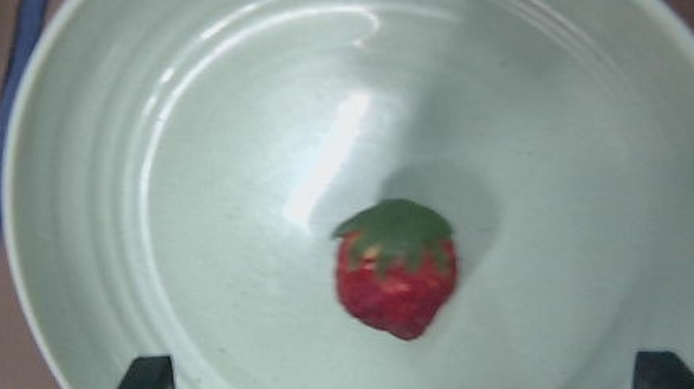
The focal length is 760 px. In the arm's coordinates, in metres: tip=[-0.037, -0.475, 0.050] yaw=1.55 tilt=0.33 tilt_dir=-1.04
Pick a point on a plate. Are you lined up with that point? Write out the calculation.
Plate: at (304, 51)
Where the gripper would land: (434, 290)
Gap right in the image: about -0.035 m
Gap up in the image: about 0.057 m
Image right, in the arm's axes = (cos(yaw), sin(yaw)) = (cos(1.55), sin(1.55)) = (0.021, 1.000)
Image up, in the arm's axes = (-sin(yaw), cos(yaw)) = (-1.000, 0.021)
Move = gap right * image right + gap up * image up = -0.035 * (0.021, 1.000) + 0.057 * (-1.000, 0.021) = (-0.058, -0.034) m
Goal = tip + move = (-0.037, -0.475) + (-0.058, -0.034) = (-0.095, -0.509) m
Length of the move = sqrt((-0.058)^2 + (-0.034)^2) = 0.067 m
Lined up (within 0.02 m)? 0.067 >= 0.02, so no
